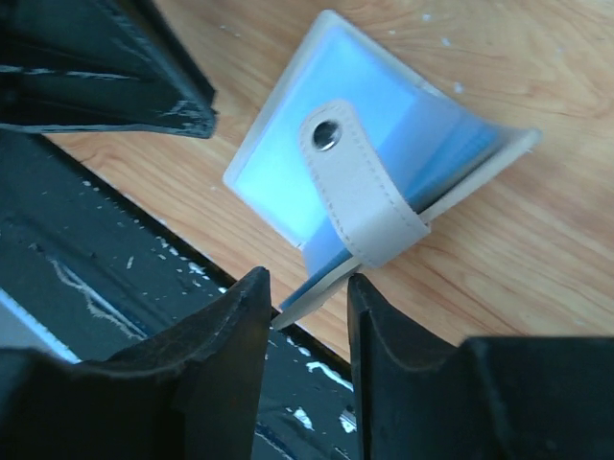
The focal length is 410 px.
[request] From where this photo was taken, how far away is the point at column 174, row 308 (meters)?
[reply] Around 0.262 m.
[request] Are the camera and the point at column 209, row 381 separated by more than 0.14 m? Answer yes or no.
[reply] No.
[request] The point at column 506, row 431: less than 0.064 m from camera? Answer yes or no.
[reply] Yes.
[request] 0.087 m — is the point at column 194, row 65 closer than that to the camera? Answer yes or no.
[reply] No.
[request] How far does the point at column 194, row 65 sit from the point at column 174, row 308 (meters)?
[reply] Around 0.150 m.
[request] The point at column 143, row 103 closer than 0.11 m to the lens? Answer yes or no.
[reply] No.
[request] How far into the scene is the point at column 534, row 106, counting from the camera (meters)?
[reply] Around 0.170 m.
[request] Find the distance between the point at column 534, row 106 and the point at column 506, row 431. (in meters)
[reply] Around 0.177 m.
